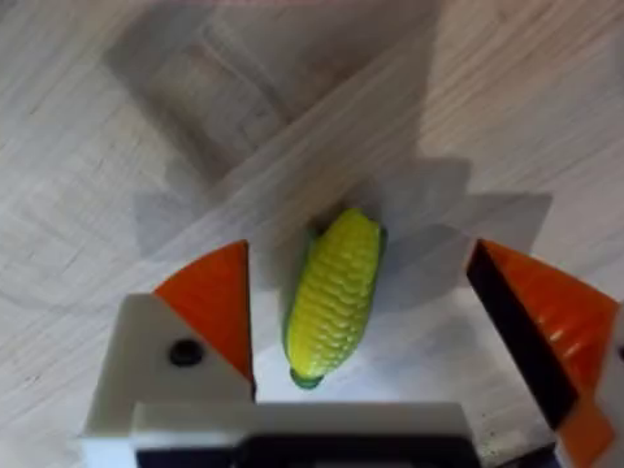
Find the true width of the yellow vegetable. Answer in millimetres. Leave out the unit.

32

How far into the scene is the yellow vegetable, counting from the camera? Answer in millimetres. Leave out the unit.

197

